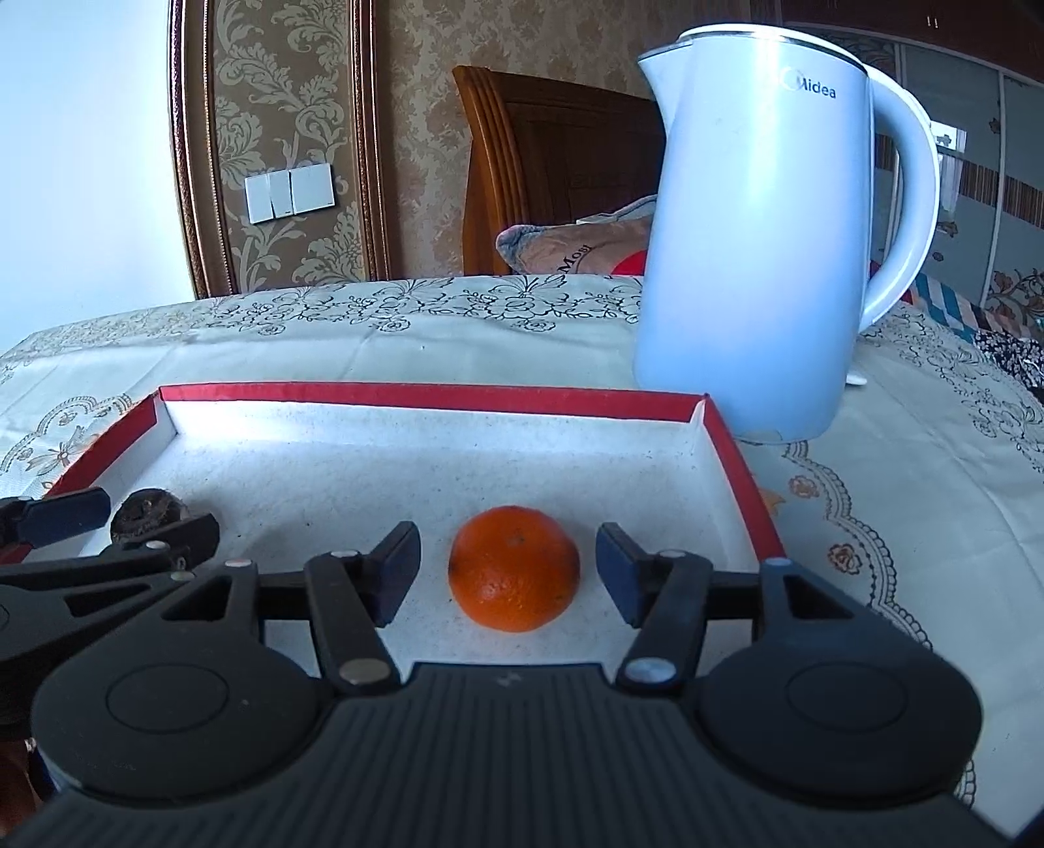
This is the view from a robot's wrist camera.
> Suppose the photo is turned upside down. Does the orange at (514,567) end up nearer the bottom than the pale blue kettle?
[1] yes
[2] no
2
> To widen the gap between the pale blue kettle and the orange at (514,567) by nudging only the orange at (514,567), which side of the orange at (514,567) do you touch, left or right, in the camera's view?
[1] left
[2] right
2
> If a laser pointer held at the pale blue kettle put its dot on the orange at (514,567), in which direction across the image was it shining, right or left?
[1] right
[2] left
2
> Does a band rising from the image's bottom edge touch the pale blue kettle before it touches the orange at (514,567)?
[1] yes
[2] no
2
